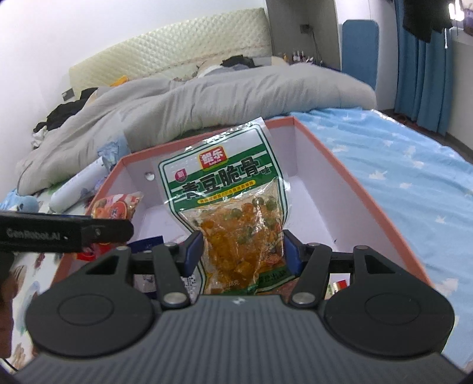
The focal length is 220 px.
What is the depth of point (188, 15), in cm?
138.9
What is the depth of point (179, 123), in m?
0.61
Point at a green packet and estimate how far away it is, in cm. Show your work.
Location: (225, 187)
Edges: (187, 229), (288, 196)
Size in pixels = √((288 - 187)² + (229 - 196)²) = 106 px
Real size ≈ 7.8 cm
Depth = focal length × real size / size in pixels = 220 × 7.8 / 106 = 16.2 cm
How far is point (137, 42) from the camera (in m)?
1.37
